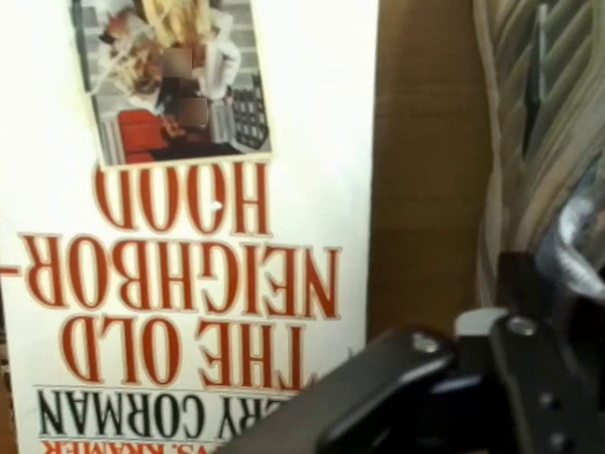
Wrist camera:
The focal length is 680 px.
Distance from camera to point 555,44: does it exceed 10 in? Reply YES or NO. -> NO
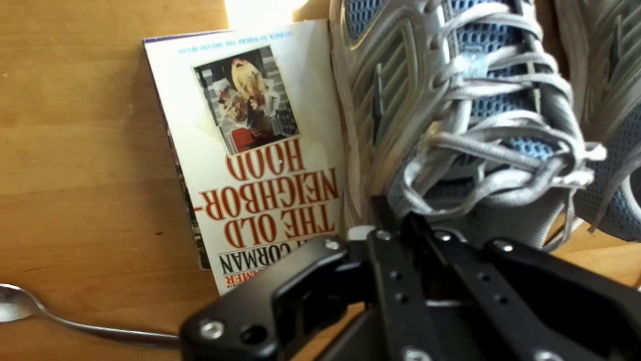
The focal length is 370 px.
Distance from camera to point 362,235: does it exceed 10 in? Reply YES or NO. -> NO
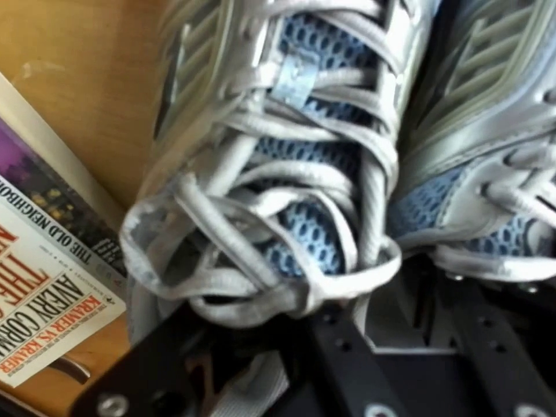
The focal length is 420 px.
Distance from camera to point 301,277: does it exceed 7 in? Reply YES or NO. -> NO
